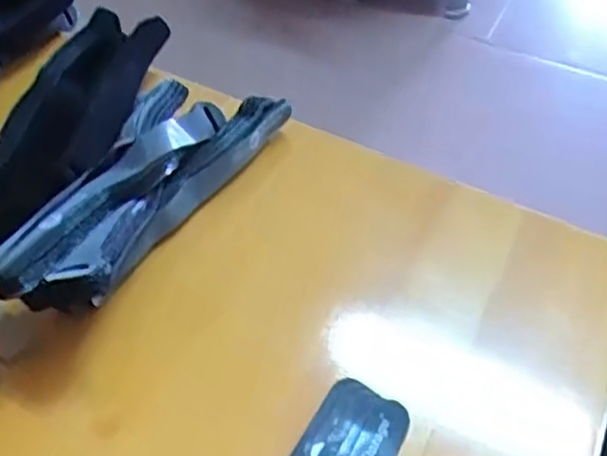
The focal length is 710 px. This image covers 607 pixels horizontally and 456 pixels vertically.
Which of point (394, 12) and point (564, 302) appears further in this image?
point (394, 12)

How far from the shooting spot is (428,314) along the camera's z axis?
18.98 inches

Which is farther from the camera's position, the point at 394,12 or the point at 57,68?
the point at 394,12

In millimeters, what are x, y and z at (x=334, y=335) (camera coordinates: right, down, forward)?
(21, 74, 494)

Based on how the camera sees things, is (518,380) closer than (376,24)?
Yes

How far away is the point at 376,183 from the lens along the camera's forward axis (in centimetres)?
46.8

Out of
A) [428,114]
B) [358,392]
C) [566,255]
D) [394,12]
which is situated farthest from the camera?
[428,114]

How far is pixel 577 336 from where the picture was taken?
465mm

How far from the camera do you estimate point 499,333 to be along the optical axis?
1.567 feet

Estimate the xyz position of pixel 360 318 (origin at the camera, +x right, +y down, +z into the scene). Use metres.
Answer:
(0.039, 0.062, 0.490)

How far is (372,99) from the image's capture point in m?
1.780

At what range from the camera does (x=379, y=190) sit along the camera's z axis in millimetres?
469

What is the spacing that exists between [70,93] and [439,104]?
1.400m

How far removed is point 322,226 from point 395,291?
0.216ft

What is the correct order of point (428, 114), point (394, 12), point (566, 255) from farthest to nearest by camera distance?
point (428, 114), point (394, 12), point (566, 255)

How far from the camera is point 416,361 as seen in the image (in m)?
0.489

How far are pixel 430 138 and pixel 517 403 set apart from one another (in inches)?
58.01

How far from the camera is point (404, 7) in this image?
1.461 m

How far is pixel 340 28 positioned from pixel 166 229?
47.94 inches

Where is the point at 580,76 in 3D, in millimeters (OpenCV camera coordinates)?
(595, -326, 1539)

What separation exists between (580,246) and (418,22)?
1143 mm

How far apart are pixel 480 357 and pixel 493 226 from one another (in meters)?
0.089

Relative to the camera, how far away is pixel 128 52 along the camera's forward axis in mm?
515
